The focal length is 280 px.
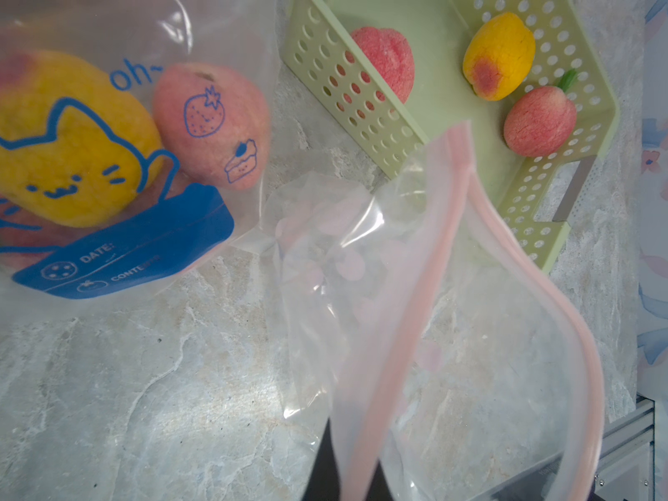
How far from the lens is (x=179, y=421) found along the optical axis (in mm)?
215

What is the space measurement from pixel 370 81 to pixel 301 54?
0.210 feet

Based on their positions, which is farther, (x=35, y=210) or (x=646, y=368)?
(x=646, y=368)

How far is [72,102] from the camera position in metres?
0.10

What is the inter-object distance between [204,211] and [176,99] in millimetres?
50

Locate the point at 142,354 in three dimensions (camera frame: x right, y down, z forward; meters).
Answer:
(-0.135, 0.069, 0.206)

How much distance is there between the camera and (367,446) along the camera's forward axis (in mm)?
70

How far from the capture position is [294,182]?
9.47 inches

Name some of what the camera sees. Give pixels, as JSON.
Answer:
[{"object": "clear bag", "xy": [343, 260]}]

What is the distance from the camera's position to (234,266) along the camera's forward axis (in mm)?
225

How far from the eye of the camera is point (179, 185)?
138 millimetres

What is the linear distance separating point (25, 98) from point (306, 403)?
0.24 meters

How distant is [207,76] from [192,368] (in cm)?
18.6

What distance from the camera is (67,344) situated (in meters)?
0.19

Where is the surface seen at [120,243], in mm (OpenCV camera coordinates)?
(-102, -3, 140)

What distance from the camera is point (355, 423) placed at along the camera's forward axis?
0.256 ft

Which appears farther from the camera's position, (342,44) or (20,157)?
(342,44)
